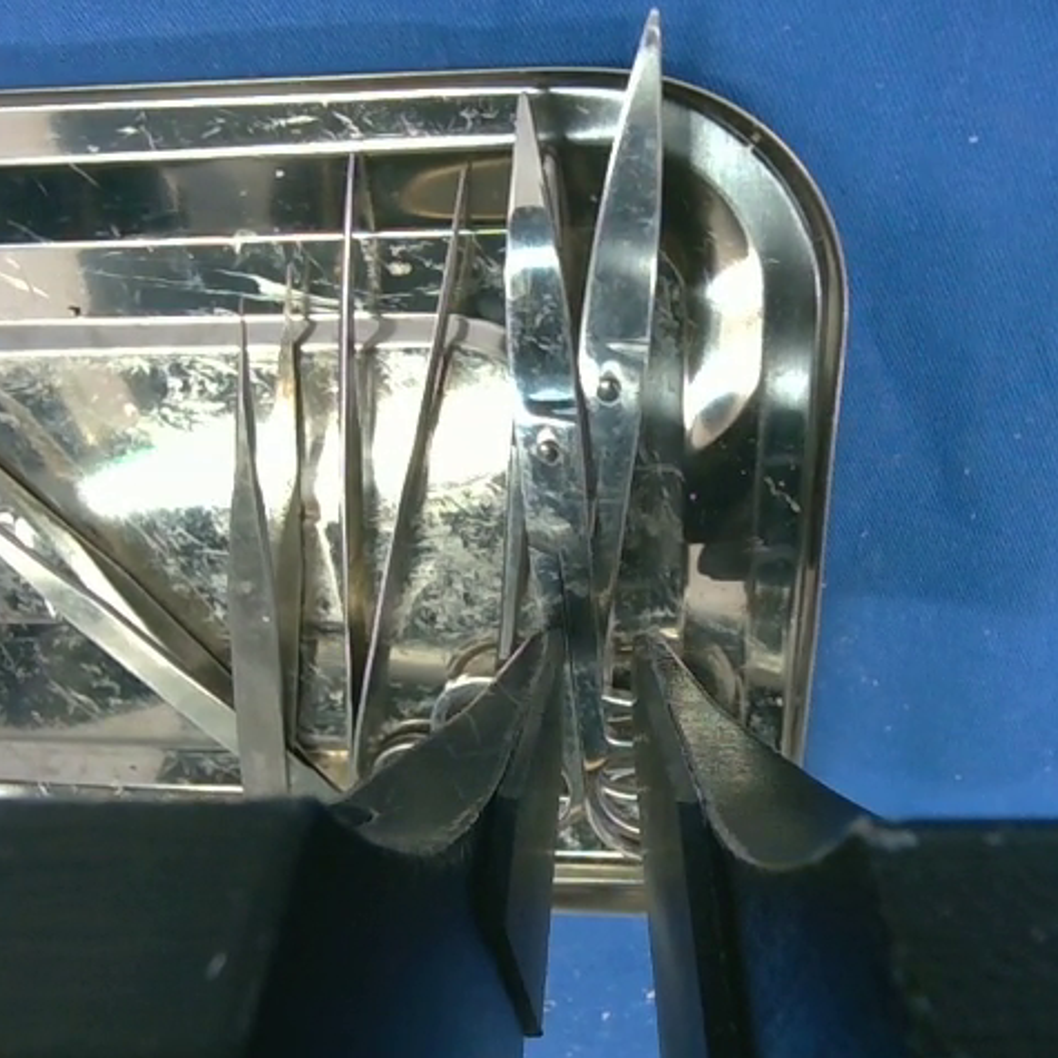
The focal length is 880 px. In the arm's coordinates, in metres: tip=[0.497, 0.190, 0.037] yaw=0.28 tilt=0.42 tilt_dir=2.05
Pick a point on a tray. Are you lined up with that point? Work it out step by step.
Tray: at (79, 243)
Where the gripper would land: (601, 619)
Offset right in the picture ≈ -0.082 m
Offset up in the picture ≈ 0.064 m
Picture right, in the arm's axes = (cos(yaw), sin(yaw)) = (cos(0.28), sin(0.28)) = (0.961, 0.276)
Picture up, in the arm's axes = (-sin(yaw), cos(yaw)) = (-0.276, 0.961)
Move = offset right * picture right + offset up * picture up = -0.082 * (0.961, 0.276) + 0.064 * (-0.276, 0.961) = (-0.096, 0.039) m
New position = tip + move = (0.497, 0.190) + (-0.096, 0.039) = (0.401, 0.229) m
Length of the move = sqrt((-0.096)^2 + 0.039^2) = 0.104 m
Lined up (within 0.02 m)? 0.104 >= 0.02, so no
